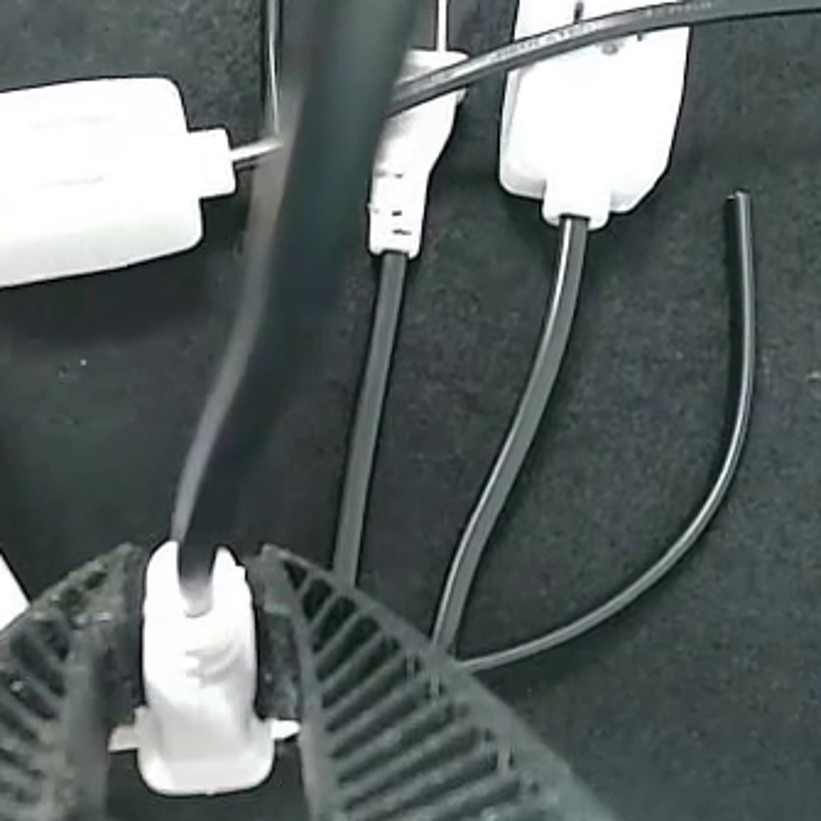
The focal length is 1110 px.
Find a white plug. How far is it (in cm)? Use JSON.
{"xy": [199, 704], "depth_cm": 12.2}
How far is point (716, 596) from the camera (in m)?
0.198
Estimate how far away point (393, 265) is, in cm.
20.8
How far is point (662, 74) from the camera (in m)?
0.200
